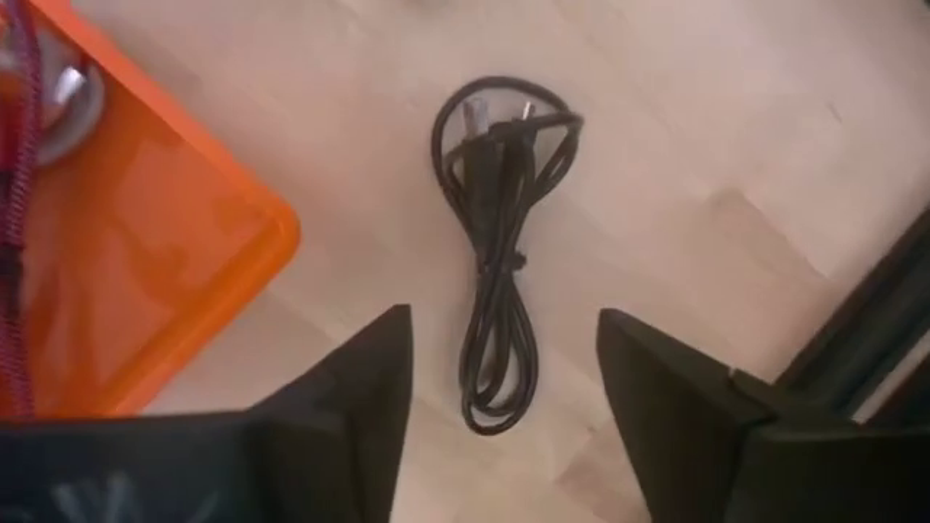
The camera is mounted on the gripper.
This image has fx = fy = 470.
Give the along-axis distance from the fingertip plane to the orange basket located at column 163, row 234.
About 5.4 cm along the axis.
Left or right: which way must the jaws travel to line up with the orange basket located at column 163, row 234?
Left for the orange basket located at column 163, row 234.
